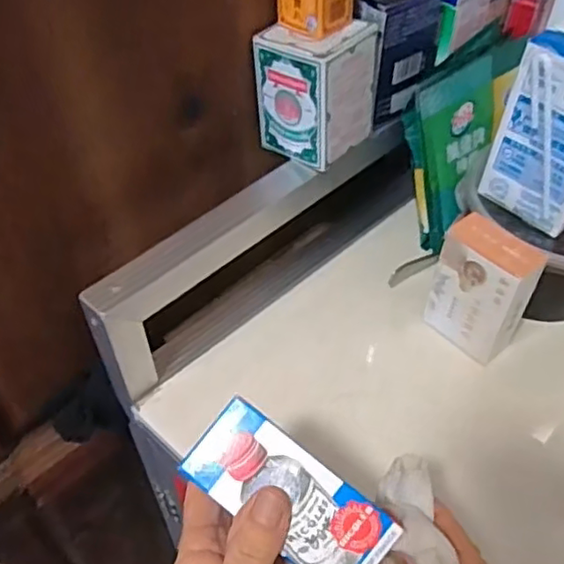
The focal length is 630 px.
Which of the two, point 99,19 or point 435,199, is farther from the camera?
point 435,199

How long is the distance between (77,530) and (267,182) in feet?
1.262

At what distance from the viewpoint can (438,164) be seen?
0.489m

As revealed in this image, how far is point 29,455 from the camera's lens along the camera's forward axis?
443 mm

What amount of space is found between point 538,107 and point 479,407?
18.7 centimetres

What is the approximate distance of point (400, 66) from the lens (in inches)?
18.37

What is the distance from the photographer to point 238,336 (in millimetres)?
462

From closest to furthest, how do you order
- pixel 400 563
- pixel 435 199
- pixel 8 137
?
pixel 400 563
pixel 8 137
pixel 435 199

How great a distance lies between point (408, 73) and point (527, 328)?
0.201 m

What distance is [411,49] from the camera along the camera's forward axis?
0.464m

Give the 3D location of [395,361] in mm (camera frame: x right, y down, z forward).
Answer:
(81, 58, 446)

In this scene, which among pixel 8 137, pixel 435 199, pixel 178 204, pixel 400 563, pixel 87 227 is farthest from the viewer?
pixel 435 199

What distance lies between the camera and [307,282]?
50.1cm

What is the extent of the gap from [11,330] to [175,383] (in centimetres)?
11.1

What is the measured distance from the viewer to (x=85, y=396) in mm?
448

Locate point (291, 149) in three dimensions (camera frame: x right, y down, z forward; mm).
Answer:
(6, -87, 454)

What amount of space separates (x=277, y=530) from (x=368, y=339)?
232 mm

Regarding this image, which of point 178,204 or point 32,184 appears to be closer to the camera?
point 32,184

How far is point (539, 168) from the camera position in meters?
0.414

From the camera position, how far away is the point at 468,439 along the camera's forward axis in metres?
0.404

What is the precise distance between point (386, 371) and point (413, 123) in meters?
0.178

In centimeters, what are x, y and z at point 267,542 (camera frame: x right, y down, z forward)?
(-0.6, 10.6, 24.3)

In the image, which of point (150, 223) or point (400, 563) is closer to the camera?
point (400, 563)
